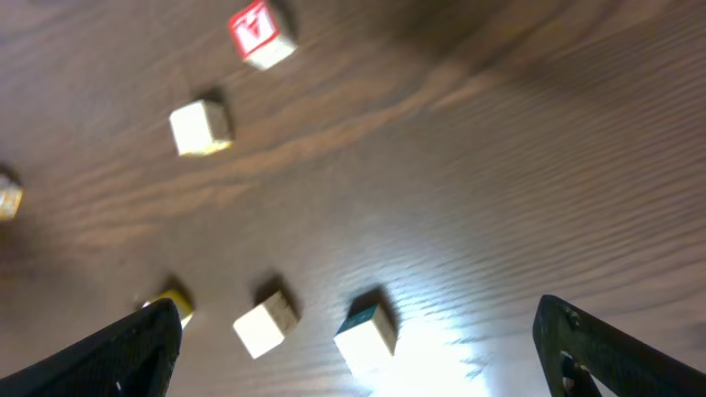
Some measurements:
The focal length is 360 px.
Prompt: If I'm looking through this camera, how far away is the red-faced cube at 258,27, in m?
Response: 0.238 m or so.

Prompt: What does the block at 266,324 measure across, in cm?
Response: Looks like 4.2 cm.

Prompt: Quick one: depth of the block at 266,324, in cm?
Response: Roughly 25.8 cm from the viewpoint.

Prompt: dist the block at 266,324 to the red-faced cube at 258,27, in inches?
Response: It's about 8.2 in.

